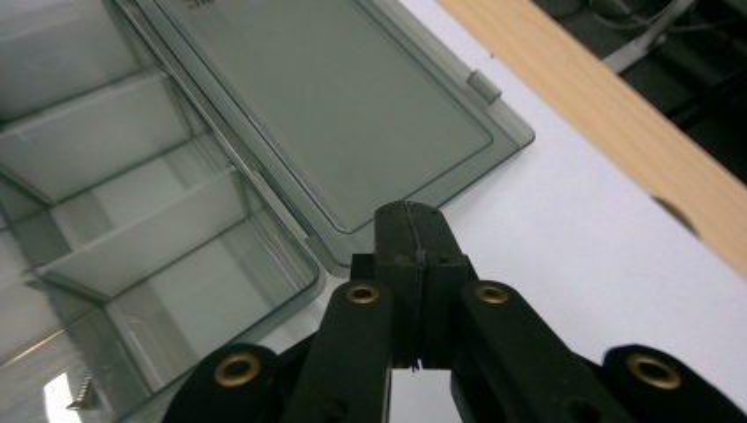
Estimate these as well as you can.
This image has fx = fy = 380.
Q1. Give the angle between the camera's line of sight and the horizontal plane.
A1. Approx. 64 degrees

